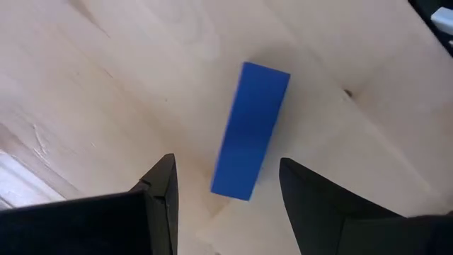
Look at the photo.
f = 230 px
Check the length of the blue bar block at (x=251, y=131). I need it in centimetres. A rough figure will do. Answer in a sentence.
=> Along its longest axis, the blue bar block at (x=251, y=131) measures 7 cm.
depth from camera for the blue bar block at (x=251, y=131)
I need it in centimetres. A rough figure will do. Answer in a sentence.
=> Looking through the camera, the blue bar block at (x=251, y=131) is about 12 cm away.
